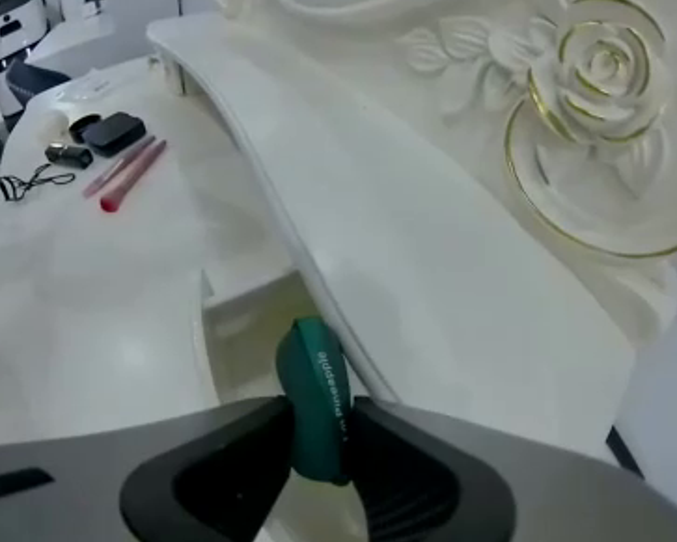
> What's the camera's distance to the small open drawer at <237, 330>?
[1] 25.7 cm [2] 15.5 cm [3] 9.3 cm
2
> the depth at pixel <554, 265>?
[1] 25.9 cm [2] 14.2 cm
2
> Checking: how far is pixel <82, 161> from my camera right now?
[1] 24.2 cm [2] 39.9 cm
1
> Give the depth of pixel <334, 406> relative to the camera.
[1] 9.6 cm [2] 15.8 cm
1
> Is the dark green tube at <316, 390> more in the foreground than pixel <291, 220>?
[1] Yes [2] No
1
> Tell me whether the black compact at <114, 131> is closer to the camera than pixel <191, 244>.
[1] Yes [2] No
2
